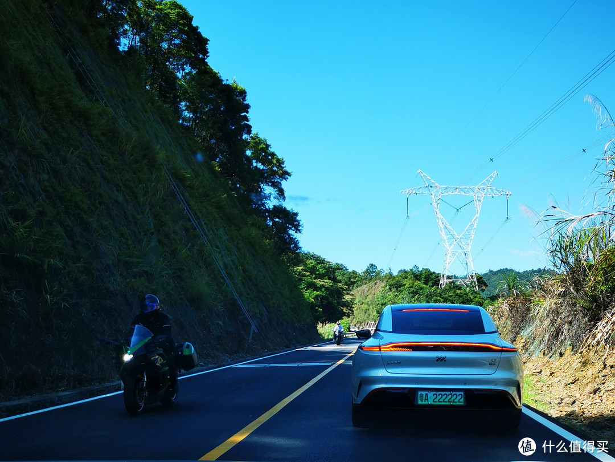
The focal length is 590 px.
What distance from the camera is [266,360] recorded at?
21.5 metres

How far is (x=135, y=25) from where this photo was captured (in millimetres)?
34688

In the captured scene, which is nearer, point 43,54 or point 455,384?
point 455,384

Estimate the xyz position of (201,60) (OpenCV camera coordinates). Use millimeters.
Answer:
(-7018, -11330, 39000)

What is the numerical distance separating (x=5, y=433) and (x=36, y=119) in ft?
41.2

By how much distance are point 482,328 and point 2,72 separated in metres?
15.6

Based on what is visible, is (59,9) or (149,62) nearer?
(59,9)

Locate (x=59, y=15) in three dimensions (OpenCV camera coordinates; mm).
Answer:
(-11089, -9612, 26250)

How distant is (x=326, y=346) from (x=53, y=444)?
112ft

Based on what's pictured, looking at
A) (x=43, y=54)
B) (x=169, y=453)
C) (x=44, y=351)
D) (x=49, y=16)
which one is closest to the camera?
(x=169, y=453)

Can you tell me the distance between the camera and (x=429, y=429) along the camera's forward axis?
283 inches

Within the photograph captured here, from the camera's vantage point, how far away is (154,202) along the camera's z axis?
2384 centimetres

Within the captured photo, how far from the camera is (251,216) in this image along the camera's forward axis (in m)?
44.0

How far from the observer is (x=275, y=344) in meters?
33.6

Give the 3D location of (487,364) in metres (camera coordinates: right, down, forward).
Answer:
(2.07, 1.53, 6.75)

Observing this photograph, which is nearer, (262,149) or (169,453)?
(169,453)

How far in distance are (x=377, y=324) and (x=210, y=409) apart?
297 cm

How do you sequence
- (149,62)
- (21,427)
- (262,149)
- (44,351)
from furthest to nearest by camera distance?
(262,149)
(149,62)
(44,351)
(21,427)

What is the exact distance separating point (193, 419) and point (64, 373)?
177 inches

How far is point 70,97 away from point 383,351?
16.9 metres

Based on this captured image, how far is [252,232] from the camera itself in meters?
39.4

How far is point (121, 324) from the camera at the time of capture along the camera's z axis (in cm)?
1501

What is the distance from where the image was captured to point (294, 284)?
51.4 m
